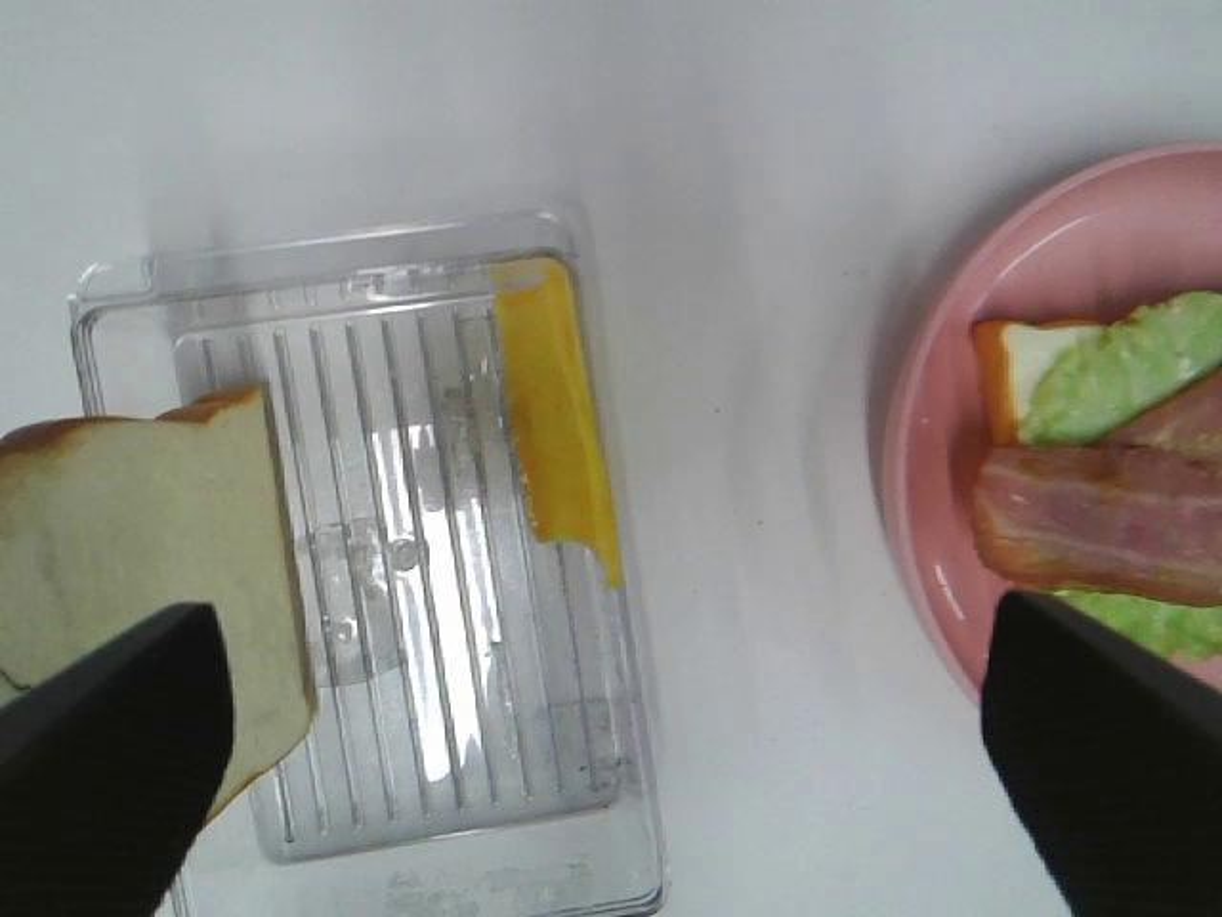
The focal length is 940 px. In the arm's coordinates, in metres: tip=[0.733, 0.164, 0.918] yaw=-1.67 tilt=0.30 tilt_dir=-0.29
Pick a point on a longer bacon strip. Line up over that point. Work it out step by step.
Longer bacon strip: pixel (1114, 520)
Going straight down, the gripper lands at: (562, 484)
Offset right in the image ≈ 0.164 m
Offset up in the image ≈ -0.007 m
Image right, in the arm's axes = (cos(yaw), sin(yaw)) = (cos(-1.67), sin(-1.67)) = (-0.099, -0.995)
Image up, in the arm's axes = (-sin(yaw), cos(yaw)) = (0.995, -0.099)
Move = offset right · image right + offset up · image up = 0.164 · (-0.099, -0.995) + (-0.007) · (0.995, -0.099) = (-0.023, -0.162) m
Target = tip + move = (0.733, 0.164) + (-0.023, -0.162) = (0.710, 0.002) m
Distance to move = √((-0.023)² + (-0.162)²) = 0.164 m
Lined up before moving (within 0.02 m)? 0.164 ≥ 0.02, so no
